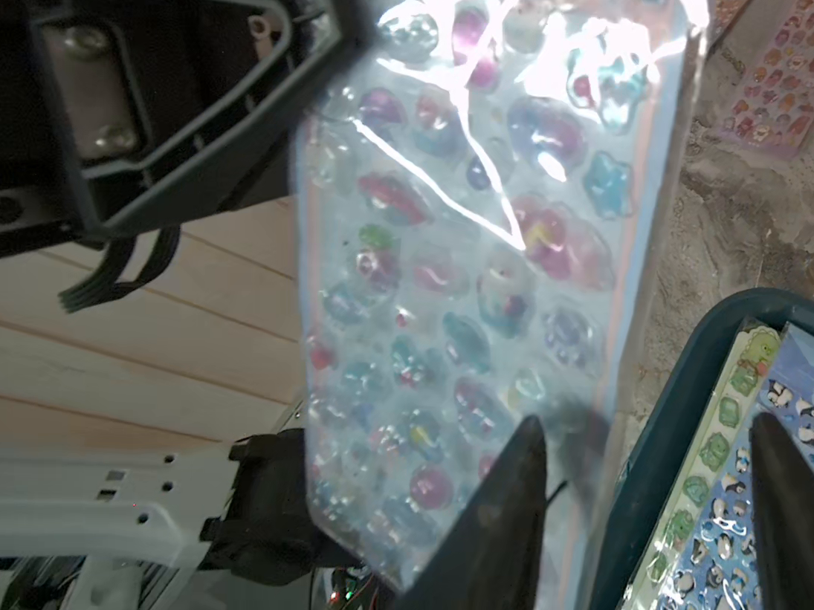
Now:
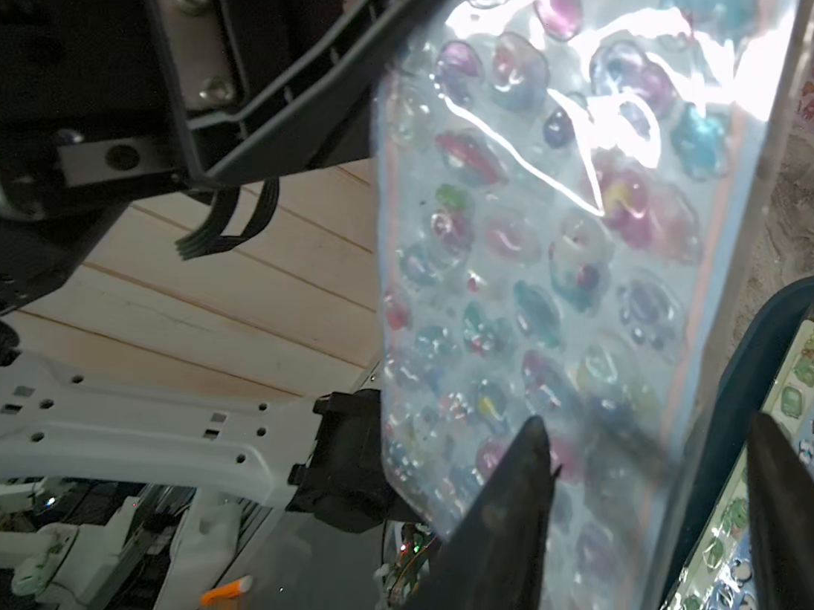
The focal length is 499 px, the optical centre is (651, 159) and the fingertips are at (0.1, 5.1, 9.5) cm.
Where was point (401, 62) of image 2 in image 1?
[320, 108]
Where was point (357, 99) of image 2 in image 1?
[274, 143]
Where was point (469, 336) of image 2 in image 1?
[399, 370]
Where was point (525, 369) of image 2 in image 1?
[458, 396]
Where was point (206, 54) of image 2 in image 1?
[103, 101]
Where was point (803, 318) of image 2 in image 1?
[738, 330]
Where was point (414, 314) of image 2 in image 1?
[340, 353]
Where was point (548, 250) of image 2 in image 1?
[476, 283]
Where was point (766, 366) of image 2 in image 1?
[704, 379]
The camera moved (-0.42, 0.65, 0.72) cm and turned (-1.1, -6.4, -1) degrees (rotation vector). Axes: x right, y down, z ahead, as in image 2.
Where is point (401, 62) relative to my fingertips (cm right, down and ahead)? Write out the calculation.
In image 1: (320, 108)
Lens distortion: small, but non-square pixels can throw off triangulation
Estimated depth ≈ 10.7 cm
Right of the camera ≈ -5.4 cm
Down from the camera ≈ -1.9 cm
From the fingertips = (right, down, depth) - fingertips = (-5.4, -1.9, 10.7) - (0.1, 5.1, 9.5) = (-5.5, -7.0, 1.2) cm
Would closing now pinch that exact spot? no
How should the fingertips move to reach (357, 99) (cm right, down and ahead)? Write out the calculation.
In image 1: (274, 143)
Lens distortion: small, but non-square pixels can throw off triangulation
Estimated depth ≈ 11.7 cm
Right of the camera = (x - centre x) · depth / focal length = (357 - 651) · 11.7 / 499 = -6.9 cm
Down from the camera = (y - centre y) · depth / focal length = (99 - 159) · 11.7 / 499 = -1.4 cm
From the fingertips = (right, down, depth) - fingertips = (-6.9, -1.4, 11.7) - (0.1, 5.1, 9.5) = (-7.0, -6.5, 2.2) cm
Would closing now pinch that exact spot? no
